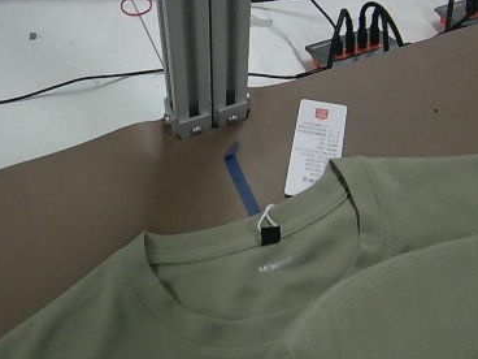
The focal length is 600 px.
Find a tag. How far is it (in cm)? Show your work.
Position in the image: (321, 121)
Opposite edges: (293, 146), (340, 154)
Size in pixels = √((340 - 293)² + (154 - 146)²) = 48 px
Actual size ≈ 3.9 cm
Distance = focal length × actual size / size in pixels = 600 × 3.9 / 48 = 48.8 cm
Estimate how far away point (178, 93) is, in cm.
46.0
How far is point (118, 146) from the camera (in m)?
0.501
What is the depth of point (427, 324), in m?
0.375
